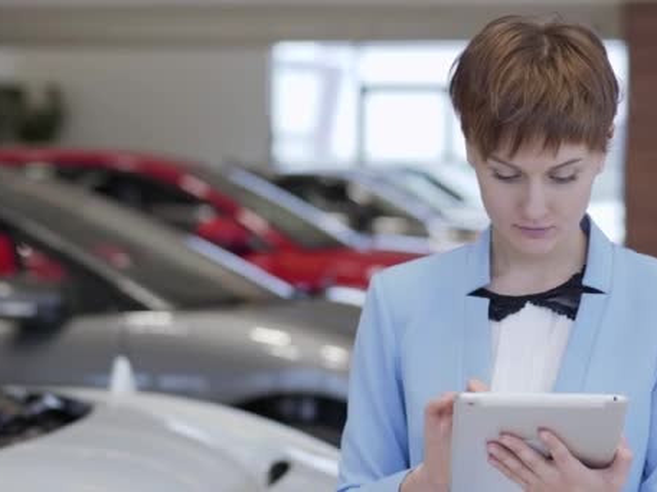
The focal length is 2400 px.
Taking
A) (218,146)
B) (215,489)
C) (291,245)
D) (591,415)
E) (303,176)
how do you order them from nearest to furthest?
(591,415) → (215,489) → (291,245) → (303,176) → (218,146)

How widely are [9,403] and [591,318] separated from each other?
262 cm

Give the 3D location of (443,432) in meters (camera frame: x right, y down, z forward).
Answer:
(0.13, 0.21, 2.74)

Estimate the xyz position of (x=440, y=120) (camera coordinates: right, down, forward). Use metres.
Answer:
(1.50, -1.70, 32.27)

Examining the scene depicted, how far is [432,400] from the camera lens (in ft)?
9.03

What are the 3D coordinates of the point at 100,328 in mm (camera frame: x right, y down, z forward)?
(-727, 264, 7634)

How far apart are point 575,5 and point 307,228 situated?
1.98 meters

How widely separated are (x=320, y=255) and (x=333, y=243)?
0.35m

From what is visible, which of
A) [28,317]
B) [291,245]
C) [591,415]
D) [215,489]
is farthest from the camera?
[291,245]

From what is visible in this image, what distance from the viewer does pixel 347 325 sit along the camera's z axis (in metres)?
7.88

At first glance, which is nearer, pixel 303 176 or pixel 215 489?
pixel 215 489

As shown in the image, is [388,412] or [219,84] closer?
[388,412]

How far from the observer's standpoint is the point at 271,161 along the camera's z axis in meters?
29.6

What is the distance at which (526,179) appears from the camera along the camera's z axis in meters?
2.78

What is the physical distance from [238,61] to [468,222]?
13507 millimetres

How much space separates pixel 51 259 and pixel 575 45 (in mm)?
5227

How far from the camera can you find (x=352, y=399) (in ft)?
9.96

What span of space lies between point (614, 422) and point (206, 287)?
5.72m

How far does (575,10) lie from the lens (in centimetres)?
1305

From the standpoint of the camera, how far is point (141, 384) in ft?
24.9

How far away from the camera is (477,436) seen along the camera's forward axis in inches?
107

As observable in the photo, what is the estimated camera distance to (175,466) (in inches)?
181

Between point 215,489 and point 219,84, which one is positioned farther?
point 219,84
